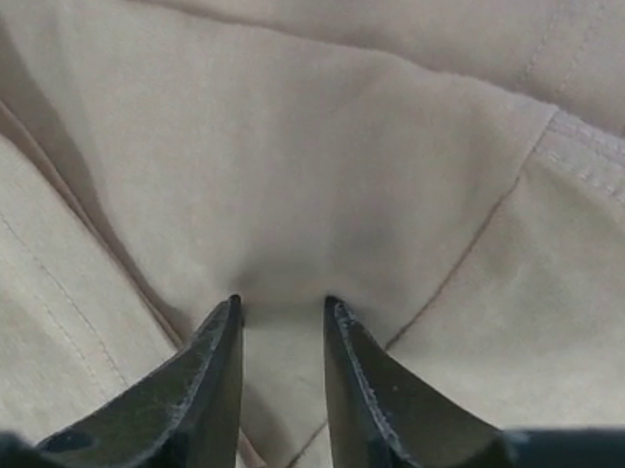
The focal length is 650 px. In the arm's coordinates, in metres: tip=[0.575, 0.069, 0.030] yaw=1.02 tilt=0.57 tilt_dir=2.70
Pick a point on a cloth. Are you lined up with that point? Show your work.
Cloth: pixel (104, 81)
Where the gripper would land: (282, 315)
Offset right in the picture ≈ -0.038 m
Offset up in the picture ≈ 0.053 m
Picture right, in the arm's axes = (cos(yaw), sin(yaw)) = (cos(1.02), sin(1.02)) = (0.523, 0.852)
Picture up, in the arm's axes = (-sin(yaw), cos(yaw)) = (-0.852, 0.523)
Move = offset right × picture right + offset up × picture up = -0.038 × (0.523, 0.852) + 0.053 × (-0.852, 0.523) = (-0.065, -0.005) m
New position = tip + move = (0.575, 0.069) + (-0.065, -0.005) = (0.510, 0.064) m
Length of the move = √((-0.065)² + (-0.005)²) = 0.065 m
Lined up (within 0.02 m)? 0.065 ≥ 0.02, so no
